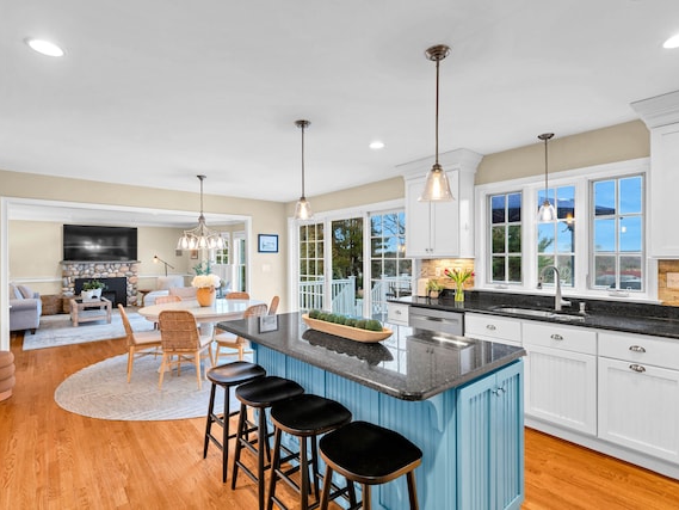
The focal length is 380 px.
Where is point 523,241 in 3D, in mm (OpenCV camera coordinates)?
(1742, -125, 3613)

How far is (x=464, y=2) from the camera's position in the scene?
1.57 meters

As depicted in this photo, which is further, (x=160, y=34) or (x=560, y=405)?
(x=560, y=405)

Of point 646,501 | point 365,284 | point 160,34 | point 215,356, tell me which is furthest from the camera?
point 365,284

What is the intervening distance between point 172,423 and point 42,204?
3.53 metres

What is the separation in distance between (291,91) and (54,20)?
1201mm

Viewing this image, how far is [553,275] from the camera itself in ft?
11.5

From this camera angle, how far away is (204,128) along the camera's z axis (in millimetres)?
3080

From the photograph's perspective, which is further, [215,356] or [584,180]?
[215,356]

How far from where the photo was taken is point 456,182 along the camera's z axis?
12.5 feet

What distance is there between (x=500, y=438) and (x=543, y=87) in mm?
2056

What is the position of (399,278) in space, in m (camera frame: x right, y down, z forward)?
(0.77, 0.31, 4.94)

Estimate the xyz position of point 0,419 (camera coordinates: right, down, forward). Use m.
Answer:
(-2.88, 1.40, 3.25)

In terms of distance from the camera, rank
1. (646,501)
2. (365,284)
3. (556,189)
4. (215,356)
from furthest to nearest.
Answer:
(365,284)
(215,356)
(556,189)
(646,501)

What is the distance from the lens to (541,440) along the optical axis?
285 cm

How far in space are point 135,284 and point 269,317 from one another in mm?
9272

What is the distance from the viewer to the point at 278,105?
2637mm

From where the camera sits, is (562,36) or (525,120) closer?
(562,36)

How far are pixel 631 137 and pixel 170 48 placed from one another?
10.8ft

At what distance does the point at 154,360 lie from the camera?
5011mm

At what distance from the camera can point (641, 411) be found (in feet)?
7.89

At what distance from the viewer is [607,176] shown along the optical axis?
10.2 feet

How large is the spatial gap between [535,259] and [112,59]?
3.57 meters
